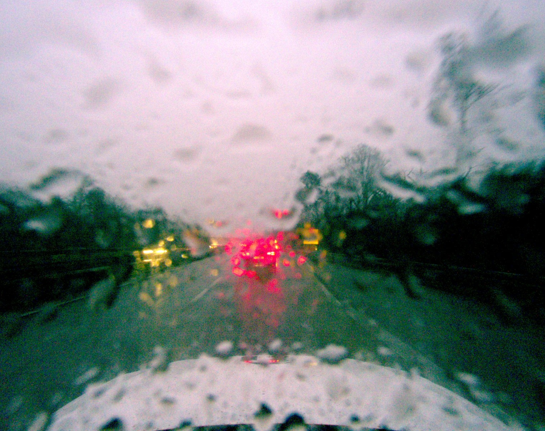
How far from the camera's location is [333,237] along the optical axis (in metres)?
44.8

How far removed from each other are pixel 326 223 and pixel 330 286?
9.26m

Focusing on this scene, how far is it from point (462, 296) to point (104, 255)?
14.7 meters

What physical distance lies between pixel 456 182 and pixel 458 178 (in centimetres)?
34

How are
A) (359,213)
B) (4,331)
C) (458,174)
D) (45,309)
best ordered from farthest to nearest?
(359,213), (458,174), (45,309), (4,331)

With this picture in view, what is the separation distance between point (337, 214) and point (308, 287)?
11.6m

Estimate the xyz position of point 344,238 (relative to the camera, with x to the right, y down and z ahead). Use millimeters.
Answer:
(10819, 3451, 44573)

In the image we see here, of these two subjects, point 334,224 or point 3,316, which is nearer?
point 3,316

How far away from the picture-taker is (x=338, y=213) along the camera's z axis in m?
44.8

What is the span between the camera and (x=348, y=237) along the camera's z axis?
1752 inches

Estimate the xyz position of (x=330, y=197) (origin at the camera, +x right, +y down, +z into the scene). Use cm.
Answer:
(870, -253, 4501)

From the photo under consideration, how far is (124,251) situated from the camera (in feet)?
54.2

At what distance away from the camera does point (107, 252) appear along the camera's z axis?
48.0ft

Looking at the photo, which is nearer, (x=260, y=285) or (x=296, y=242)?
(x=260, y=285)

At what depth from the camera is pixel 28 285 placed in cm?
834

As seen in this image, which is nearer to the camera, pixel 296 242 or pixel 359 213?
pixel 296 242

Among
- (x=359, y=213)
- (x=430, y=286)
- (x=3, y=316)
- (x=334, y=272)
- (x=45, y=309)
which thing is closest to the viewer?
(x=3, y=316)

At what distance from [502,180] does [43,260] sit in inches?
1872

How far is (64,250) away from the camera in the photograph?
10965mm

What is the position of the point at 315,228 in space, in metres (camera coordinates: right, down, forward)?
(6.54, 2.01, 45.40)

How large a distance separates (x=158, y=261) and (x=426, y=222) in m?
23.8

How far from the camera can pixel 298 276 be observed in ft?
146

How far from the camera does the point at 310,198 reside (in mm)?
45378
